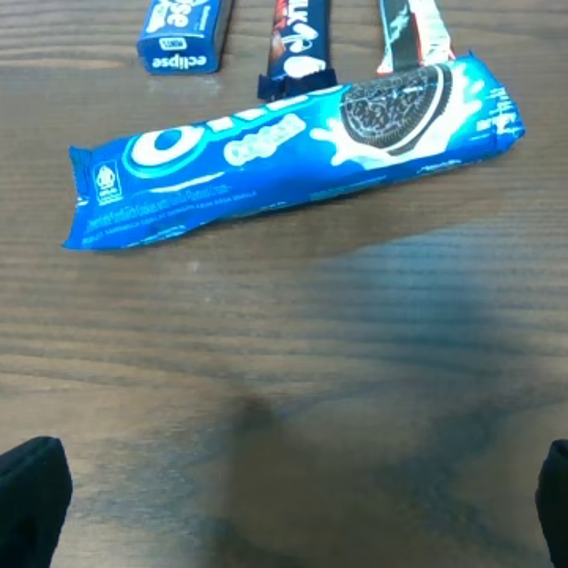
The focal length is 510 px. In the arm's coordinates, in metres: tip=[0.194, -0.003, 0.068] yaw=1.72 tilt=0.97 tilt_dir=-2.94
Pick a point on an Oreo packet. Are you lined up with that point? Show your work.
Oreo packet: pixel (335, 141)
Spot straight below the gripper: (310, 511)
Gap right in the image: about 0.012 m
Gap up in the image: about 0.124 m
Image right, in the arm's axes = (cos(yaw), sin(yaw)) = (cos(1.72), sin(1.72)) = (-0.149, 0.989)
Image up, in the arm's axes = (-sin(yaw), cos(yaw)) = (-0.989, -0.149)
Move = gap right * image right + gap up * image up = 0.012 * (-0.149, 0.989) + 0.124 * (-0.989, -0.149) = (-0.124, -0.007) m
New position = tip + move = (0.194, -0.003) + (-0.124, -0.007) = (0.070, -0.010) m
Length of the move = sqrt((-0.124)^2 + (-0.007)^2) = 0.124 m
Lined up (within 0.02 m)? 0.124 >= 0.02, so no
